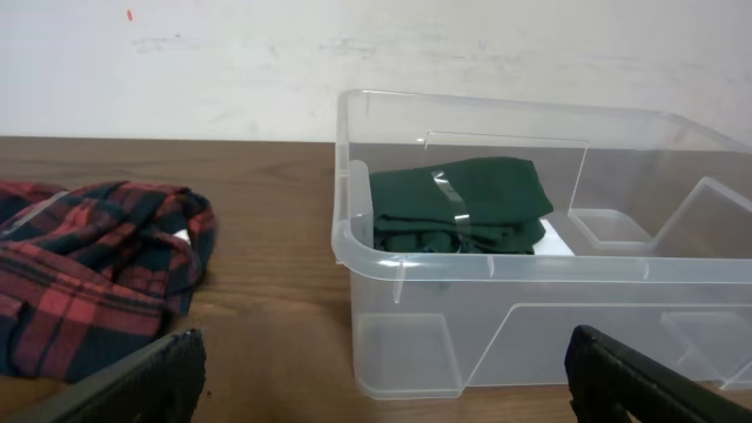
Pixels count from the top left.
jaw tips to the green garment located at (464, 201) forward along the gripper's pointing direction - 261 millimeters
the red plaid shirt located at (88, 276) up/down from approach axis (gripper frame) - down by 76 millimeters
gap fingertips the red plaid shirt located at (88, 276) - 246 millimeters
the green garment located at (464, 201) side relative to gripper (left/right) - right
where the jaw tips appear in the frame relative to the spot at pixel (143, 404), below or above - above
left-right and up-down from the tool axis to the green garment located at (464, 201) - right by 82 millimeters, then down by 78 millimeters
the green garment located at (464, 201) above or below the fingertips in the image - above
